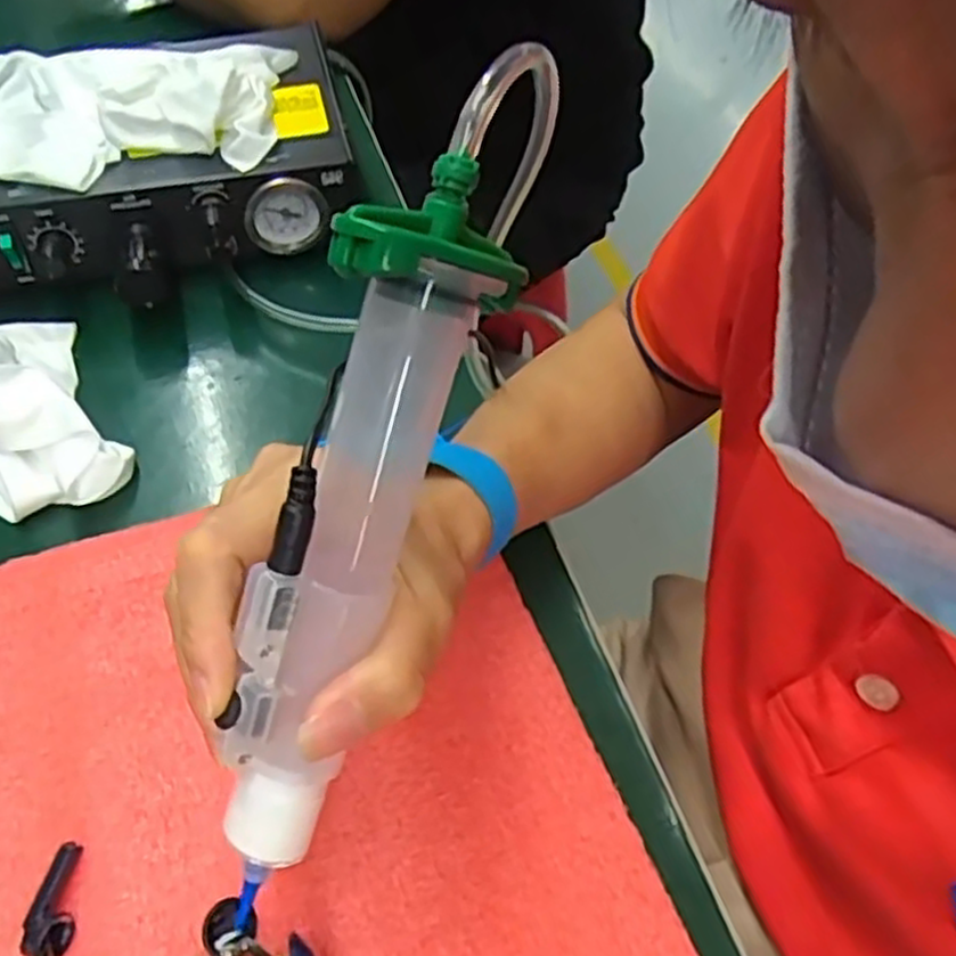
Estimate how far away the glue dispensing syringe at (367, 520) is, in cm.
20.4
